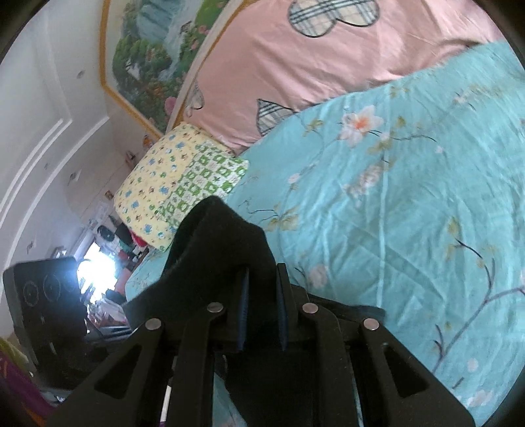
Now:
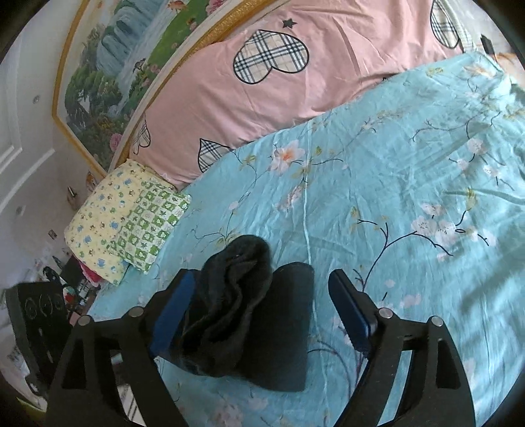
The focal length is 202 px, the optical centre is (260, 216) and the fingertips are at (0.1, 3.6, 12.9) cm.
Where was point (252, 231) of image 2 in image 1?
[312, 216]
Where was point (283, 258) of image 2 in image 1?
[347, 268]
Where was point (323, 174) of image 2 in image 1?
[410, 154]
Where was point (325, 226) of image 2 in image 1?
[411, 237]
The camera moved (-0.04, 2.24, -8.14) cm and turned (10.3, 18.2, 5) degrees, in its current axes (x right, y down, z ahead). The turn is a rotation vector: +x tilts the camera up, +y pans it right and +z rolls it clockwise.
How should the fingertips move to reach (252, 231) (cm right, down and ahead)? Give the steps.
Same point in image 1: (312, 216)
Lens distortion: small
Corrected for the turn = (312, 216) rotated by (-10.3, -18.2, -5) degrees = (248, 251)
Disparity in y = 251 − 231 = 20 px
Pixels from centre = 251 − 216 = 35 px
Depth = (focal length × move down − pixels from centre × move ahead) / disparity = (202 × 2.24 − 35 × (-8.14)) / 20 = (452.48 − (-284.9)) / 20 = 737.38 / 20 = 36.9 cm
Right of the camera = (x − centre x) × depth / focal length = (252 − 260) × 36.9 / 202 = -1.5 cm
Down from the camera = (y − centre y) × depth / focal length = (231 − 216) × 36.9 / 202 = 2.7 cm
From the fingertips = (right, down, depth) − fingertips = (-1.5, 2.7, 36.9) − (0.1, 3.6, 12.9) = (-1.6, -0.9, 24.0) cm
Between the fingers? no
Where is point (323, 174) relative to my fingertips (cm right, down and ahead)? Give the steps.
Same point in image 1: (410, 154)
Lens distortion: too large to triangulate
Estimated depth ≈ 31.9 cm
Right of the camera ≈ 10.5 cm
Down from the camera ≈ -6.9 cm
From the fingertips = (right, down, depth) − fingertips = (10.5, -6.9, 31.9) − (0.1, 3.6, 12.9) = (10.4, -10.5, 19.0) cm
Between the fingers? no
